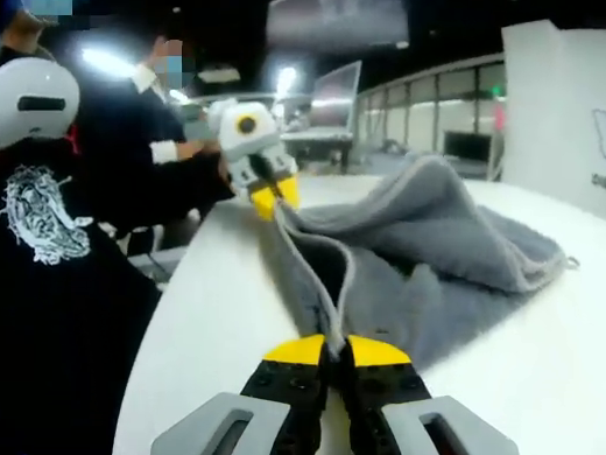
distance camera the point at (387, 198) It's about 174 mm away.
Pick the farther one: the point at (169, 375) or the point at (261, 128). The more distant is the point at (261, 128).
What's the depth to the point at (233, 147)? Its depth is about 290 mm.
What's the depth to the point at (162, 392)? I'd estimate 93 mm.
